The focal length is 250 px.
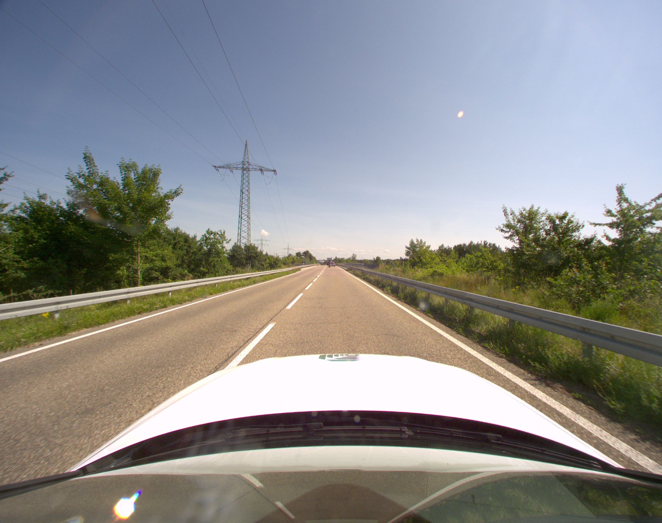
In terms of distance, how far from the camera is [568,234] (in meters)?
10.5

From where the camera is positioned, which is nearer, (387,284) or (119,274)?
(387,284)

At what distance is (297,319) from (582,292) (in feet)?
31.4

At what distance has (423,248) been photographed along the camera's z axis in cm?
2985

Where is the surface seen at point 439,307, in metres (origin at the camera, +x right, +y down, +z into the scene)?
(2.92, 1.32, 6.99)

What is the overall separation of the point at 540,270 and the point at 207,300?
1486 centimetres

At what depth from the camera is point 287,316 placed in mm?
7059

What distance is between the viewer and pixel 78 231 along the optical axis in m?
12.4

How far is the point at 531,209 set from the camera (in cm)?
1312

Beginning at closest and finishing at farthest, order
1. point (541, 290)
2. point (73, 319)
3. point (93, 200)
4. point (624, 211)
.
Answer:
point (73, 319), point (541, 290), point (624, 211), point (93, 200)

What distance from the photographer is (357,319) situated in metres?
6.51

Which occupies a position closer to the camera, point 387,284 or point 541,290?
point 541,290

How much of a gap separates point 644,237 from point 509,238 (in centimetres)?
490

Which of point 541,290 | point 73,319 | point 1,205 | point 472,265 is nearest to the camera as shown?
point 73,319

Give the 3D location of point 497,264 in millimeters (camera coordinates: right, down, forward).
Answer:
(10978, 271, 16832)

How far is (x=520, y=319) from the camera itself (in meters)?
4.25

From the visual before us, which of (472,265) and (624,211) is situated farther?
(472,265)

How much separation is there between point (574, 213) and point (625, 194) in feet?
4.78

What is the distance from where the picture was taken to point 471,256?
19.0 meters

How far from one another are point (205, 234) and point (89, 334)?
775 inches

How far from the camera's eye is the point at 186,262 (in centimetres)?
2965

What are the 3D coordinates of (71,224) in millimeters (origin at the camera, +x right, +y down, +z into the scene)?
(-13297, -1764, 12457)

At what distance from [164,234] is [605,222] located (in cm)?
2142
